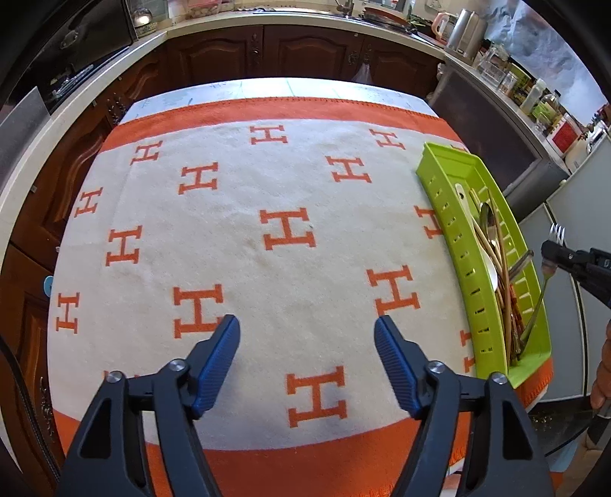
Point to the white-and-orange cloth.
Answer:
(244, 213)

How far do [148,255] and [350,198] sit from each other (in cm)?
21.7

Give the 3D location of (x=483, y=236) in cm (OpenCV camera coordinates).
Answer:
(21.2, -2.7, 21.8)

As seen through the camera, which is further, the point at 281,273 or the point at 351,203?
the point at 351,203

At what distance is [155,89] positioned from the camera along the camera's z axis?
1.659 feet

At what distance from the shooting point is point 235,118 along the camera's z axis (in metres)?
0.29

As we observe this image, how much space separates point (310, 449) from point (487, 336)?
7.53 inches

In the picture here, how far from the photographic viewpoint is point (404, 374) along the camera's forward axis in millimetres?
75

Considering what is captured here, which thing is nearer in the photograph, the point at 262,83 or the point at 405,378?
the point at 405,378

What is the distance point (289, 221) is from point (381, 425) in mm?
206

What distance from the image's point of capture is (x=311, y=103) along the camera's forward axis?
1.068ft

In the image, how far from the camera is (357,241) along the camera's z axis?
0.22m

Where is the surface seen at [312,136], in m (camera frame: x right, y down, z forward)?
(0.012, -0.165, 0.285)

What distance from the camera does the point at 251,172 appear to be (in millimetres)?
246

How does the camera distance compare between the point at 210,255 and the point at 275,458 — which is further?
the point at 210,255

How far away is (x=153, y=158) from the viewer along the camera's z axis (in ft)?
0.81

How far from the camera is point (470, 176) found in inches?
11.19

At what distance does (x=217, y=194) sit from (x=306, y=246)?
110mm
